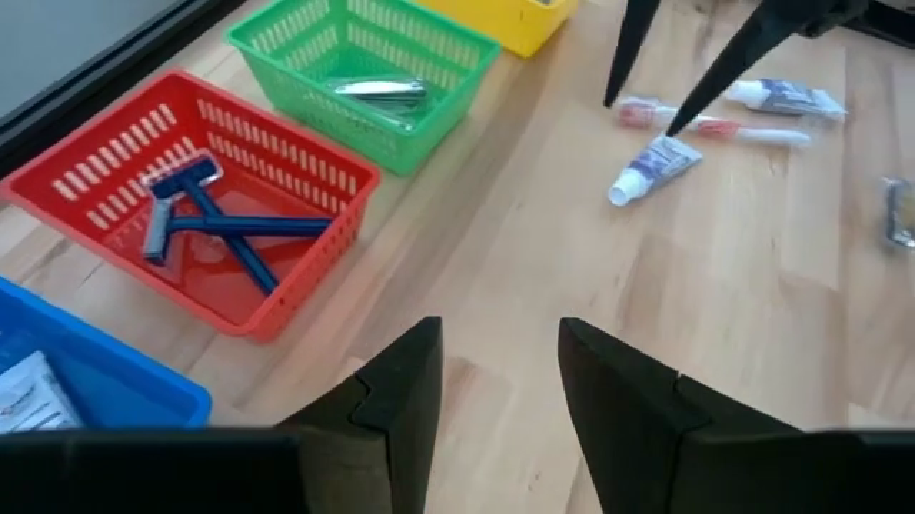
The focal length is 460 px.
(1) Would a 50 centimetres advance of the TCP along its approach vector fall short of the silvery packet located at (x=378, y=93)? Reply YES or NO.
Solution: NO.
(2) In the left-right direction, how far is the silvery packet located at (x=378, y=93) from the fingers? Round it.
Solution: Left 7 centimetres.
